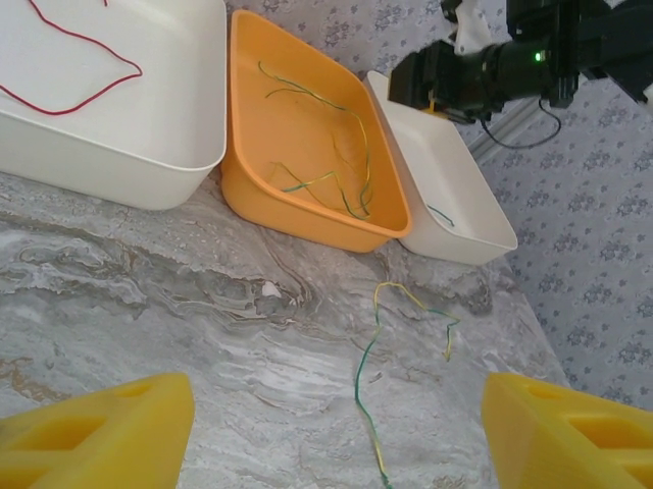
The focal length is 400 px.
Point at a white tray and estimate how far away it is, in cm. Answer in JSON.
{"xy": [441, 175], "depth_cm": 83.0}
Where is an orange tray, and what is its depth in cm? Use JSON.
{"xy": [289, 127], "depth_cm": 58.7}
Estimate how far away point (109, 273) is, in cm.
31.9
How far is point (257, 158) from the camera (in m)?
0.503
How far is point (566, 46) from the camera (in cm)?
33.8
